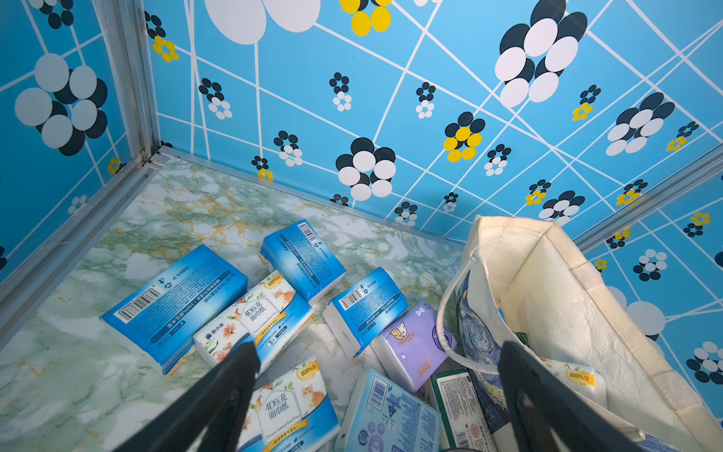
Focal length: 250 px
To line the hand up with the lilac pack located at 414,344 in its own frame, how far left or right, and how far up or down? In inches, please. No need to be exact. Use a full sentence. In the gripper's own frame, pointing the fingers straight at the lilac pack located at 414,344 calls for a shift of 3 inches to the right and 12 inches down.
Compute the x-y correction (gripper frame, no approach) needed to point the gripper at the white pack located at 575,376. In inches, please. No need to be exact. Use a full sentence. Pointing the fingers straight at the white pack located at 575,376 calls for a shift of 12 inches to the right and 11 inches down.
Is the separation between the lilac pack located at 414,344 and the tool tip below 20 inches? yes
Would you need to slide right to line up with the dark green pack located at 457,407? yes
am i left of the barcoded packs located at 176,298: no
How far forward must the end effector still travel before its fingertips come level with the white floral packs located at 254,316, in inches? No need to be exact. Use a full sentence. Looking down the gripper's axis, the fingertips are behind the white floral packs located at 254,316 by 8 inches.
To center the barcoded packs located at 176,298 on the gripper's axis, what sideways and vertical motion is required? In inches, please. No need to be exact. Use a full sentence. Aligning the claw with the barcoded packs located at 176,298 in the end effector's frame takes 10 inches to the left and 6 inches down.
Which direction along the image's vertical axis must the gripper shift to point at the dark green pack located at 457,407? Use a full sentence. The gripper, to aim squarely at the dark green pack located at 457,407, must move in the image down.
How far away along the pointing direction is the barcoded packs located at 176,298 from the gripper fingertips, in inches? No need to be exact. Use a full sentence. Along where the gripper points, the separation between its tips and the barcoded packs located at 176,298 is 7 inches.
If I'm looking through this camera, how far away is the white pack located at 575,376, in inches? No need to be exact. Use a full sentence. The white pack located at 575,376 is at a depth of 15 inches.
